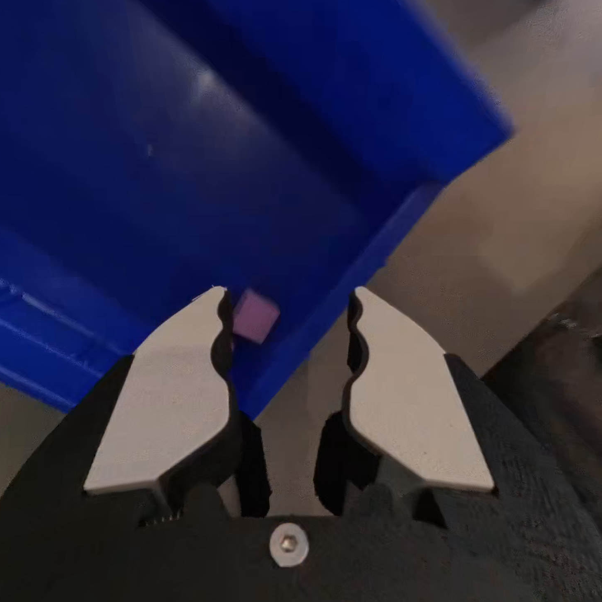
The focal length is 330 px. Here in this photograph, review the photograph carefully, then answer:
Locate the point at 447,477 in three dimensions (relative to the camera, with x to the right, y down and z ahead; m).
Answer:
(0.027, 0.033, 0.061)

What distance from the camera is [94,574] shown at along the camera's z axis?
4.4 cm

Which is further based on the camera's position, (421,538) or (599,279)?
(599,279)

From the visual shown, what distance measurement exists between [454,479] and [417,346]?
0.040 metres

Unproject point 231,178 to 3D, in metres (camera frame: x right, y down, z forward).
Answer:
(-0.047, -0.081, 0.224)

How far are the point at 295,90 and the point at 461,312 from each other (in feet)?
0.693

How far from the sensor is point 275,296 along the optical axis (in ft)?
0.809

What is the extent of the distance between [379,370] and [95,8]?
250mm

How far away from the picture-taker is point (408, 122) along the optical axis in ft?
0.596

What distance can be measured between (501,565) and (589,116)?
1.132 ft

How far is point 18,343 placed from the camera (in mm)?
142

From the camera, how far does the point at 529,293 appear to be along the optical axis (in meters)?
0.296

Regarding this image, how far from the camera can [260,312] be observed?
21.9 centimetres

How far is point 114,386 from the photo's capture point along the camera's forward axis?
0.079m

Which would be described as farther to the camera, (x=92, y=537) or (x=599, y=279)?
(x=599, y=279)

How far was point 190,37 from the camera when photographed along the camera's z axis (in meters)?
0.204

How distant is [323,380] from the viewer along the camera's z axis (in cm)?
27.2

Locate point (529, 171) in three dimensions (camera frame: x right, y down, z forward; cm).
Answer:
(17.8, -9.9, 27.0)

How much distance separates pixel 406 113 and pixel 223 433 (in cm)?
17.9

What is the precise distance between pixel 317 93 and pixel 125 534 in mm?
229
